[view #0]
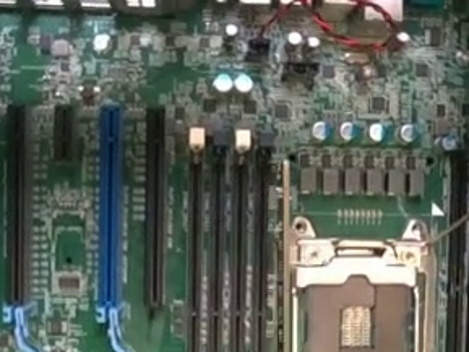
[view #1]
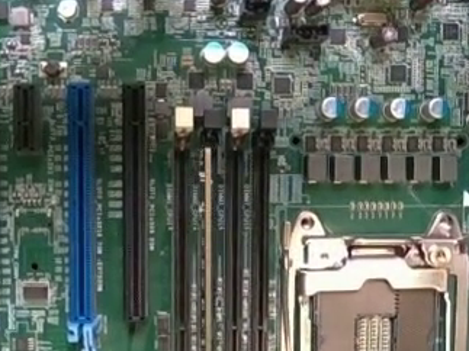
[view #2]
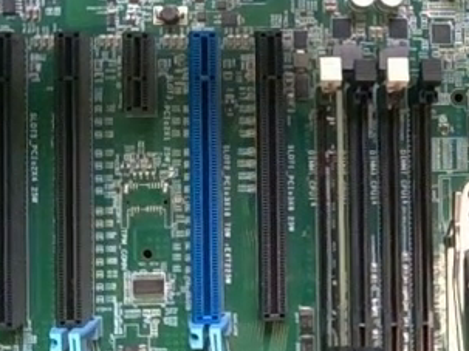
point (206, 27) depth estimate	20 centimetres
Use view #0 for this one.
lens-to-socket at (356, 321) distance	30 centimetres
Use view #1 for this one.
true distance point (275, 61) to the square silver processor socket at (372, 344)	12 centimetres
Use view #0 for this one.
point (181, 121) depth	30 centimetres
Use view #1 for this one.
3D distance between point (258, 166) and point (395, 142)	6 centimetres
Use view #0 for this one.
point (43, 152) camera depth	30 centimetres
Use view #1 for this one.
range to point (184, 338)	22 centimetres
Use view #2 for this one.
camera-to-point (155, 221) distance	20 centimetres
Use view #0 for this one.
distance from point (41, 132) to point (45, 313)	8 centimetres
